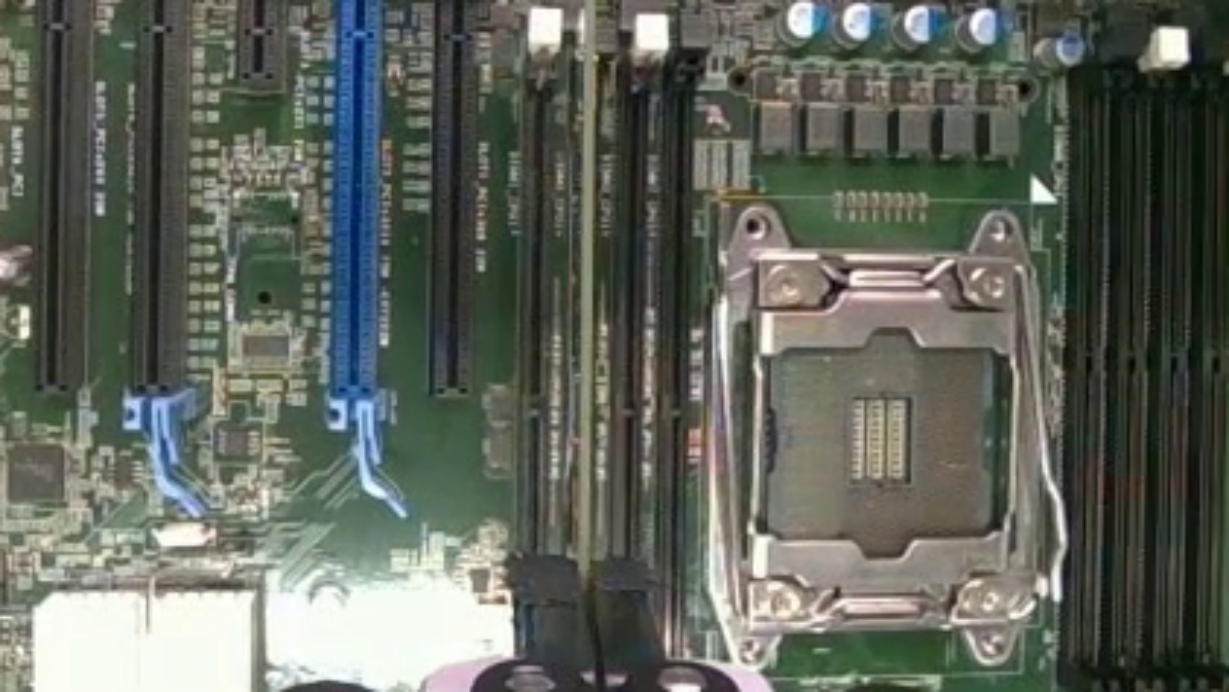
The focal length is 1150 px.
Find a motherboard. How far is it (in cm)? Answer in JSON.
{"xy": [366, 197], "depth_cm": 24.5}
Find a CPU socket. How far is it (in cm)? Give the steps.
Location: (877, 468)
Edges: (884, 252), (884, 626)
Size in pixels = 626 - 252 = 374 px
True size ≈ 8.3 cm
Depth = focal length × true size / size in pixels = 1150 × 8.3 / 374 = 25.5 cm
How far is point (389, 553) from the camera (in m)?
0.249
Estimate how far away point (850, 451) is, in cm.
25.5
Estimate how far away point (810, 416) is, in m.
0.254
